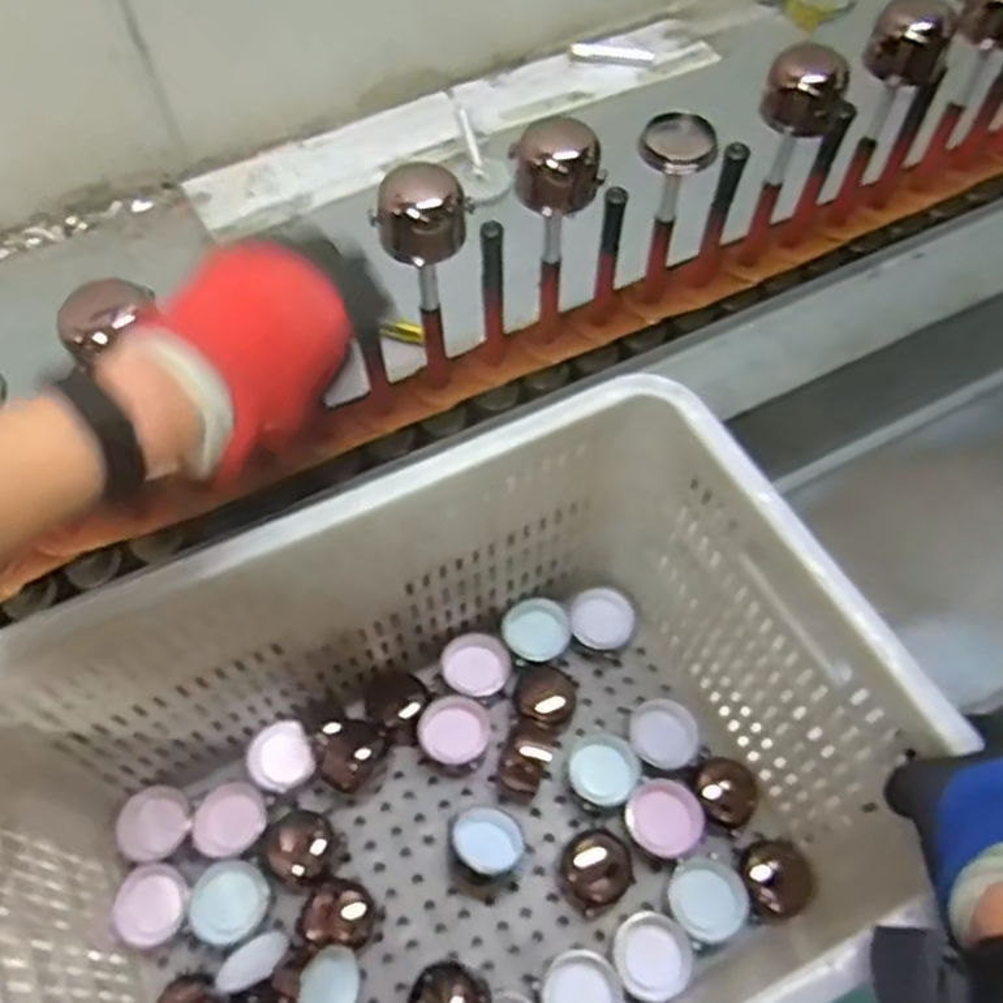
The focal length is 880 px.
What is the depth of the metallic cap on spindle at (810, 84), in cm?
64.1
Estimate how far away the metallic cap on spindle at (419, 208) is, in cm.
58.3
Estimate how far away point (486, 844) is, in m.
0.67
